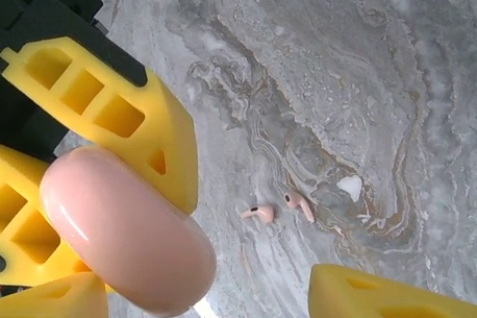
How far does the hand have to reach forward to get level with the white fleck at (351, 184)? Round it. Say it as you would aloud.
twenty-two centimetres
What forward advance puts the fingertips level with the pale pink earbud at (296, 199)? Round it. Say it as you would aloud.
twenty-two centimetres
Which direction, left or right, aligns the end effector with the pale pink earbud at (296, 199)?
right
